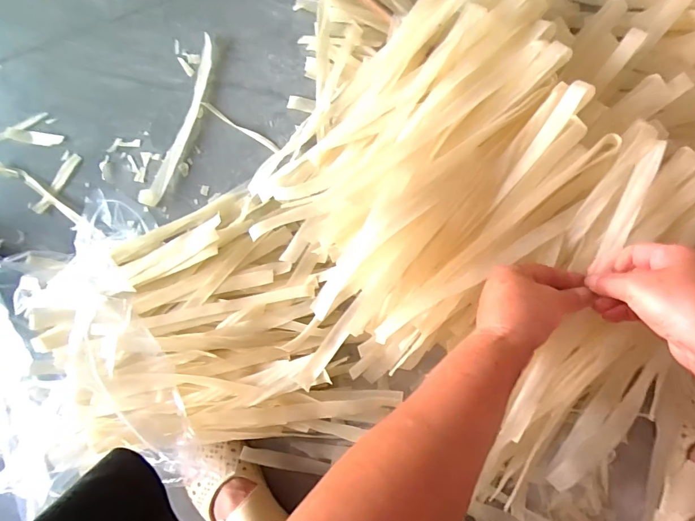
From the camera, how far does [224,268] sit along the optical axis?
0.490m

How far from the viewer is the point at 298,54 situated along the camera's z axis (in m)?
0.547

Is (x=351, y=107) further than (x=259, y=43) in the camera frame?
No

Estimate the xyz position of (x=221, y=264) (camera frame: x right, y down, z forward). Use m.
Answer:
(-0.150, 0.004, 0.491)

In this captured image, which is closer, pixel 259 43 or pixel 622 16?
pixel 622 16

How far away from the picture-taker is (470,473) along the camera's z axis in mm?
257

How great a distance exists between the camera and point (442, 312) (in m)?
0.406

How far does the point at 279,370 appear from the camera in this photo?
457 mm

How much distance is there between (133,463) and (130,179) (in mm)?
369

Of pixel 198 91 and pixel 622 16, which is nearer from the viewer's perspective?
pixel 622 16

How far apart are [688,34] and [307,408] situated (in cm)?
56.8

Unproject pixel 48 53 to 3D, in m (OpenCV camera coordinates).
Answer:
(-0.452, -0.313, 0.621)

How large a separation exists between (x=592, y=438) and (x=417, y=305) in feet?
0.662

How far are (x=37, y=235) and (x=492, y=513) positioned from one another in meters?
0.717

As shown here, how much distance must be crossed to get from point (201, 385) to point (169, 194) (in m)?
0.266

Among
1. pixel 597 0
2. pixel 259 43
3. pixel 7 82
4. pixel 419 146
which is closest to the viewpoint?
pixel 419 146

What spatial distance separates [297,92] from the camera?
548mm

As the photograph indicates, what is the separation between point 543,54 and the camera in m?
0.396

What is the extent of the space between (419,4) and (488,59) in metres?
0.118

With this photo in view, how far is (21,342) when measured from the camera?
1.641ft

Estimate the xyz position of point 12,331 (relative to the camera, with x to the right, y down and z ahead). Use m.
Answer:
(-0.392, 0.084, 0.482)

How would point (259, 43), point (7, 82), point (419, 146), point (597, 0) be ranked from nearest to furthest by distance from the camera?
point (419, 146) < point (597, 0) < point (259, 43) < point (7, 82)

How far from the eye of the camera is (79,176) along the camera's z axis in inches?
23.01
